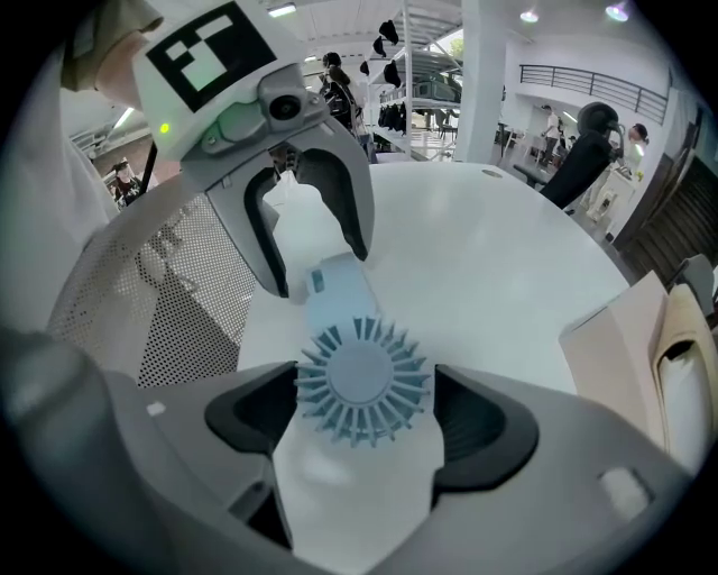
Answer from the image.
Input: From where the camera stands, is point column 223, row 208 or point column 307, row 337 closer?
Options: point column 223, row 208 | point column 307, row 337
Output: point column 223, row 208
Input: Check whether point column 465, row 262 lies at a greater depth than point column 516, row 327.
Options: Yes | No
Output: Yes
Input: Measure the straight-line distance from point column 267, row 170 to point column 420, row 325.
Options: 44.4cm | 15.8cm | 26.5cm
Output: 15.8cm
